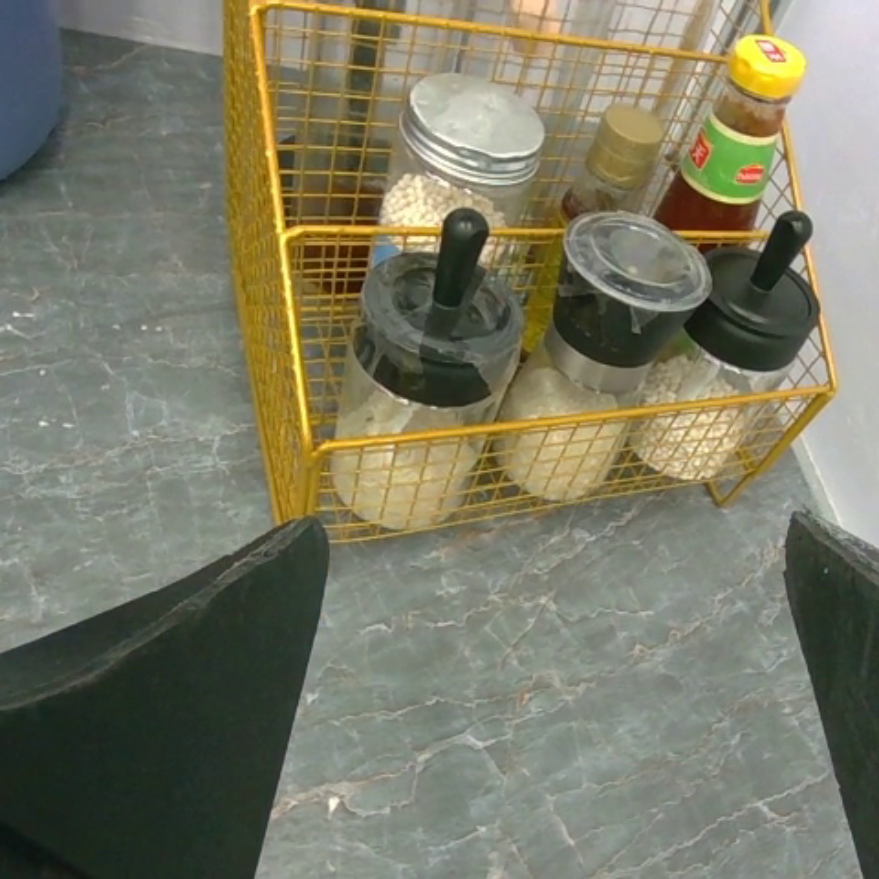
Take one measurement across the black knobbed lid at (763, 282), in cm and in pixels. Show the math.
True size ≈ 6.9 cm
Edge pixels: (739, 366), (784, 215)
Size in pixels = √((784 - 739)² + (366 - 215)²) = 158 px
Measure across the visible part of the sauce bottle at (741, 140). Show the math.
True size ≈ 3.6 cm
Edge pixels: (704, 123), (775, 156)
Size in pixels = √((775 - 704)² + (156 - 123)²) = 78 px
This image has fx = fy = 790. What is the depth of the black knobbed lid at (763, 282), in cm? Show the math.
Distance from the camera = focal length × true size / size in pixels = 790 × 6.9 / 158 = 34.5 cm
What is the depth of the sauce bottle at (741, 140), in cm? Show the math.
Distance from the camera = focal length × true size / size in pixels = 790 × 3.6 / 78 = 36.5 cm
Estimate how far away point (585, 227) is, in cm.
32.2
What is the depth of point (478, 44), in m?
0.339
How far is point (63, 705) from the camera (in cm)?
7.2
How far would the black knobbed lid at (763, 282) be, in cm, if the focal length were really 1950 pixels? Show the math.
Distance from the camera = focal length × true size / size in pixels = 1950 × 6.9 / 158 = 85.2 cm
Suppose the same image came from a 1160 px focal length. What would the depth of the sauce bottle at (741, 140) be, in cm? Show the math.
Distance from the camera = focal length × true size / size in pixels = 1160 × 3.6 / 78 = 53.5 cm
